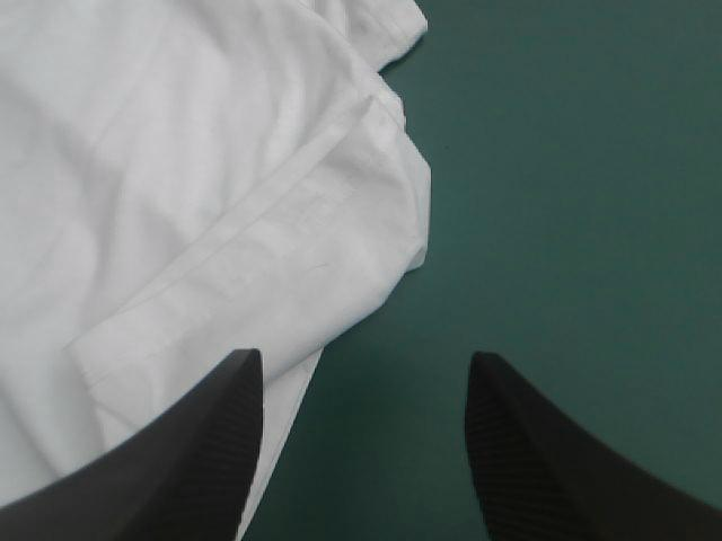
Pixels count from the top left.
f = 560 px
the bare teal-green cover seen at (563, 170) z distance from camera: 29.5 centimetres
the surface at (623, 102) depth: 30.6 centimetres
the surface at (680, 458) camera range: 26.8 centimetres
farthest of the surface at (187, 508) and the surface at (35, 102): the surface at (35, 102)
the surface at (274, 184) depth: 27.1 centimetres
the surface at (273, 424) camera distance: 25.7 centimetres
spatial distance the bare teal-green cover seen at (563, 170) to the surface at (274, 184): 15.1 centimetres
